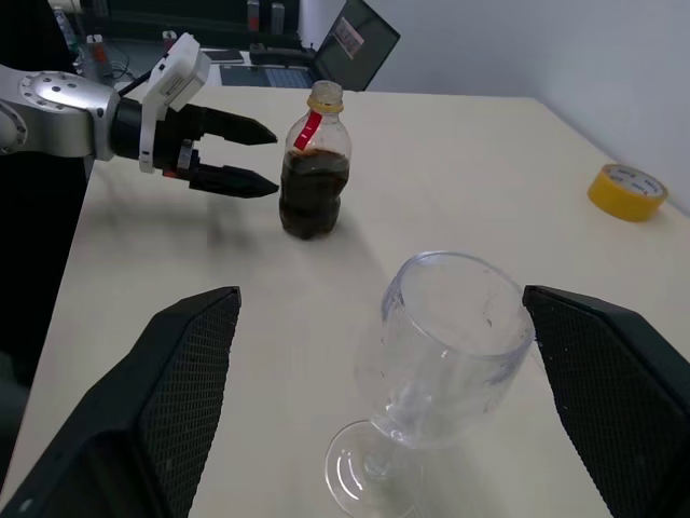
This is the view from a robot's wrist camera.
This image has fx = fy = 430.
(1) teleop here, will the drink at pixel column 315, row 175 fit between the pads at 20 millimeters open? Yes or no?
Solution: No.
(2) How far from the camera would you say the yellow tape roll is? No need to be exact.
Solution: 568 millimeters.
(3) How far back from the lens is the drink at pixel column 315, row 175? No need to be exact.
Solution: 378 millimeters.
